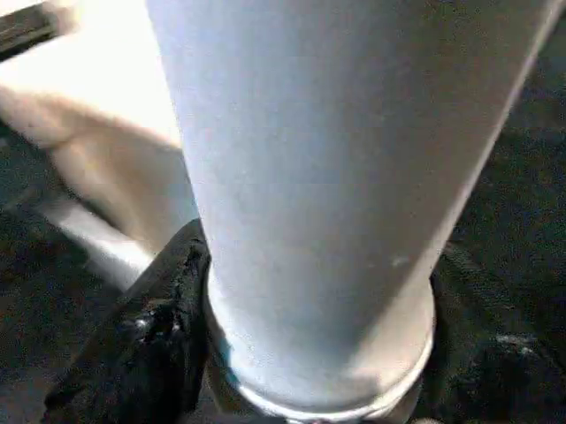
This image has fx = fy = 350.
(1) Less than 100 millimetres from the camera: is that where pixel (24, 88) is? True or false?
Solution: false
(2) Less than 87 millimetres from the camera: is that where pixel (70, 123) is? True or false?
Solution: false
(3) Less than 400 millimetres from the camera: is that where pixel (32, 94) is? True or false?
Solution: true
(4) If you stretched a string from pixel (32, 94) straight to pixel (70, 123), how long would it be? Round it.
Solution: The Euclidean distance from pixel (32, 94) to pixel (70, 123) measures 3 centimetres.
